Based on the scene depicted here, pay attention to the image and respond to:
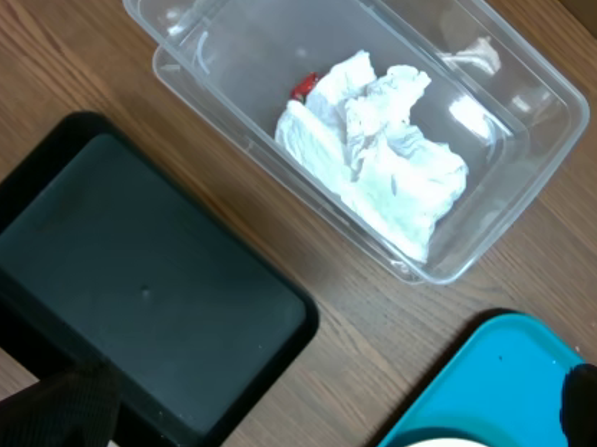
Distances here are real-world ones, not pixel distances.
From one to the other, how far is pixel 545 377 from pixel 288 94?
359 millimetres

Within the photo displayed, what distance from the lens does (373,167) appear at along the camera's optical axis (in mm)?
364

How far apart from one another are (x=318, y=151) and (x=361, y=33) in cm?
14.4

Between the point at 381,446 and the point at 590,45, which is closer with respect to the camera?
the point at 381,446

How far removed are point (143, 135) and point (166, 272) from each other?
0.124 meters

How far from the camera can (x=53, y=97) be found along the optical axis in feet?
1.417

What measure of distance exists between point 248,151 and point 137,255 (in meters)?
0.132

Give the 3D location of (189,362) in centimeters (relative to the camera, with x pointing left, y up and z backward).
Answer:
(9.4, -12.1, -41.9)

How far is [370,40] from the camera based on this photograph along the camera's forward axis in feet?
1.420

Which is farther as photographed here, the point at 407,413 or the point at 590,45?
the point at 590,45

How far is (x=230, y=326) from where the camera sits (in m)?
0.420

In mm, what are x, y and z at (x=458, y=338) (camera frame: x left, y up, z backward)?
(-149, -107, -425)

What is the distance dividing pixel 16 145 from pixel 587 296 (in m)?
0.544

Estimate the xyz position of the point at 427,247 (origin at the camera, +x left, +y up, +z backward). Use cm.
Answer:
(-10.4, -2.0, -36.9)

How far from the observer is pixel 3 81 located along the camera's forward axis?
1.418 ft

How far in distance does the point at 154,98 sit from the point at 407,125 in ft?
0.747

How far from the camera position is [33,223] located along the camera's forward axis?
1.387 feet

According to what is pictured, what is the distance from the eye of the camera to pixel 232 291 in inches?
16.57

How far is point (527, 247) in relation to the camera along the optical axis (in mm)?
430

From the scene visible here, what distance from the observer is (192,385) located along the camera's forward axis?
0.418 m
